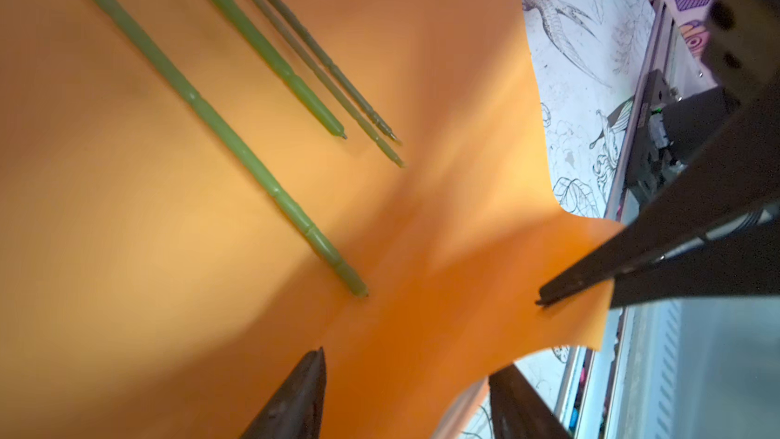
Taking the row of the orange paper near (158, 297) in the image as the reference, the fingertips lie below it.
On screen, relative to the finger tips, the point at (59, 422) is lower.
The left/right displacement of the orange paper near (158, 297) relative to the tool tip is 8 cm to the left.
